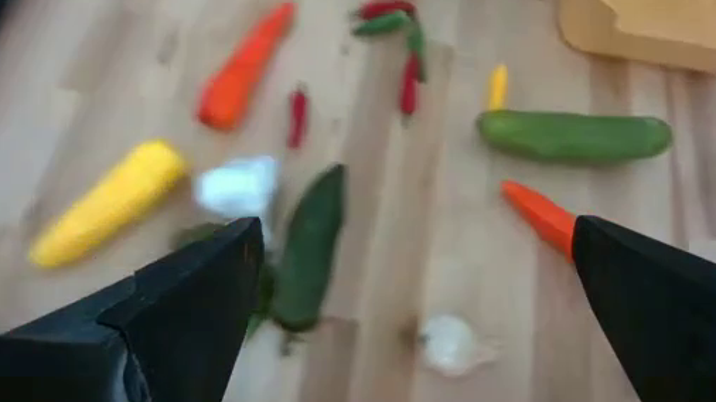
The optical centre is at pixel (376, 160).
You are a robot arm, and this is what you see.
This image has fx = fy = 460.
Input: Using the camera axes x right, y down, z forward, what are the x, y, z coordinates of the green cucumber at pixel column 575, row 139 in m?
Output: (0.163, -0.018, 0.376)
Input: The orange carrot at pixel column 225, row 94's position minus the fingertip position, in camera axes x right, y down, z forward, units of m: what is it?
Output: (-0.129, -0.072, 0.251)
